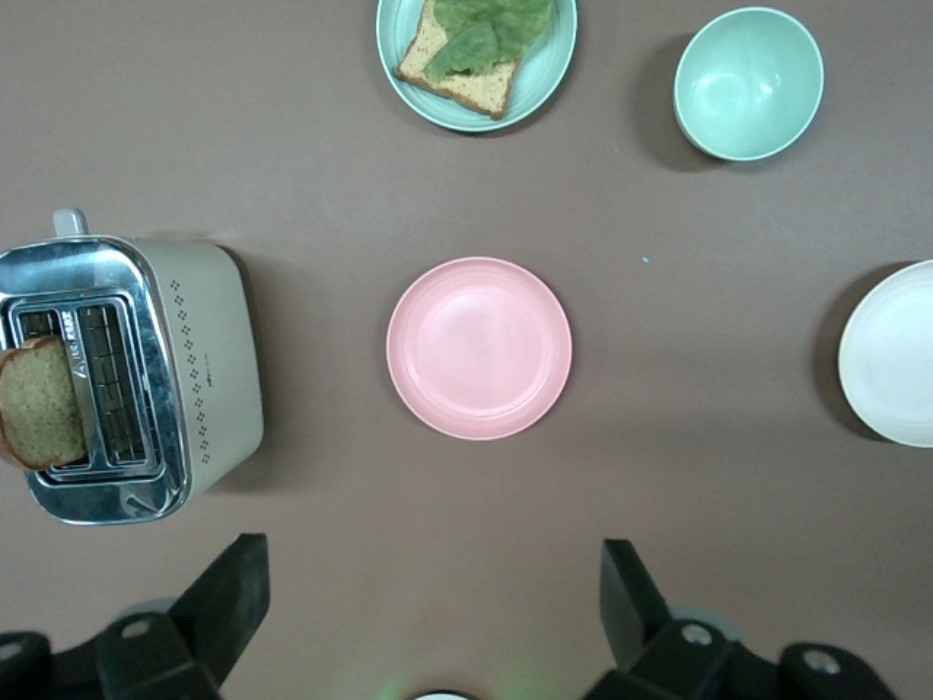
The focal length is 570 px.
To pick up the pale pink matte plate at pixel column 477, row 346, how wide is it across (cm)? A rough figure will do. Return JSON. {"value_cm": 20}
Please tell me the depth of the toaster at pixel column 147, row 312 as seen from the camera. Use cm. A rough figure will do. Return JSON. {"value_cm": 47}
